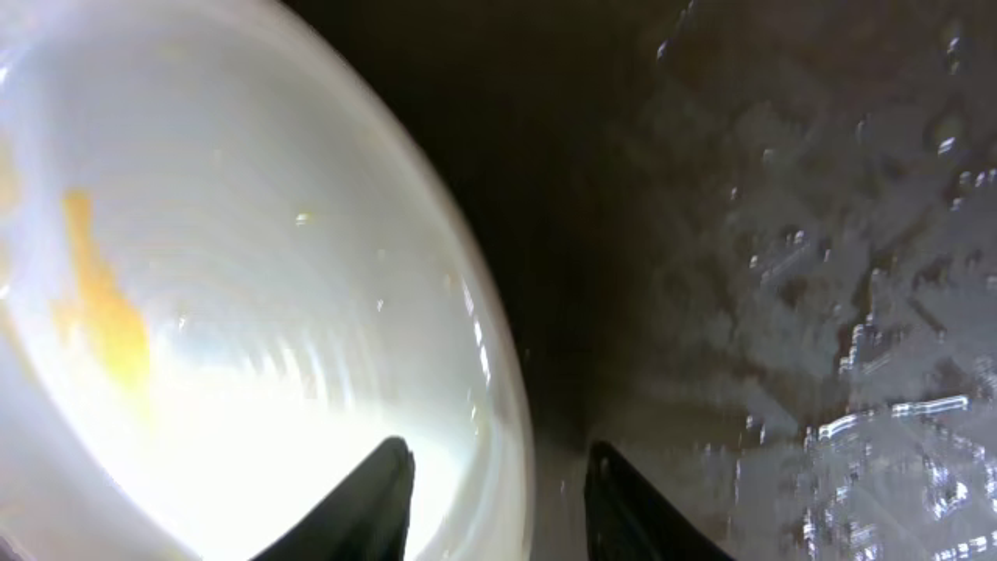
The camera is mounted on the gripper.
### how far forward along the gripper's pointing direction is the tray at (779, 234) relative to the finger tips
About 0.6 cm.

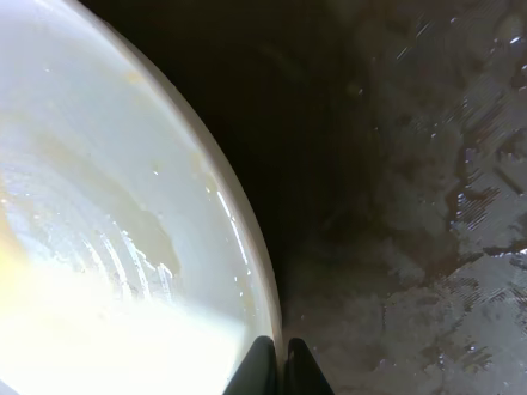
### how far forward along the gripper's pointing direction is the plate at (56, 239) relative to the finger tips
About 3.4 cm.

